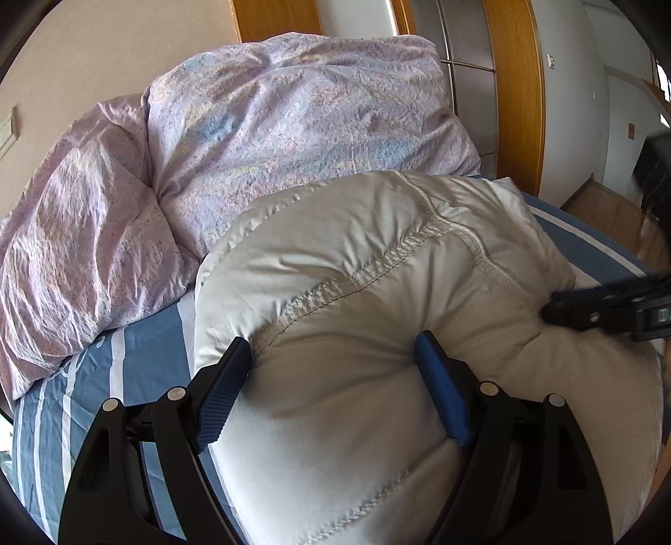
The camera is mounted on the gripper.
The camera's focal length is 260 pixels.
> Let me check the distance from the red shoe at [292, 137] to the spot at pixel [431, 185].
There isn't a red shoe in this view.
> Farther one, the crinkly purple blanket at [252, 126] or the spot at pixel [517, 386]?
It would be the crinkly purple blanket at [252, 126].
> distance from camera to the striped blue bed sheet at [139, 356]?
Estimated at 23.7 cm.
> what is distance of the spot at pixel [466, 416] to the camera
The spot at pixel [466, 416] sits about 6.2 cm away.
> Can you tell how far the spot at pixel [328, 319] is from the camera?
11.1 cm.
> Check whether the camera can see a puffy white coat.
yes
